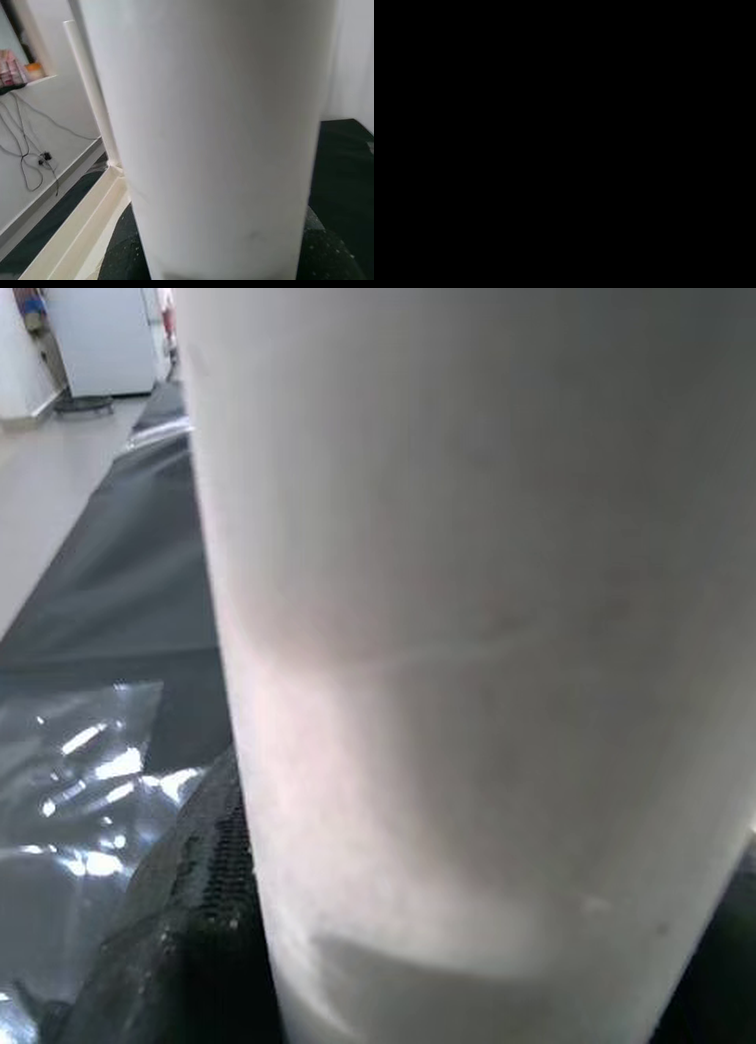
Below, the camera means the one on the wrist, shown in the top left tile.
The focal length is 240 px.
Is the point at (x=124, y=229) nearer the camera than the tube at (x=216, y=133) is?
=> No.
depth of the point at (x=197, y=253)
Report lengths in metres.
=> 0.063
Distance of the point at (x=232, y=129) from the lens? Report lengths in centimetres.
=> 5.0
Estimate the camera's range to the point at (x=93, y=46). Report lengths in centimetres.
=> 5.4
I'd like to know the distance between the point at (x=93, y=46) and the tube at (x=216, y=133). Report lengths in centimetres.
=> 3.4
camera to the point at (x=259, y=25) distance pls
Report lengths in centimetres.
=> 4.3
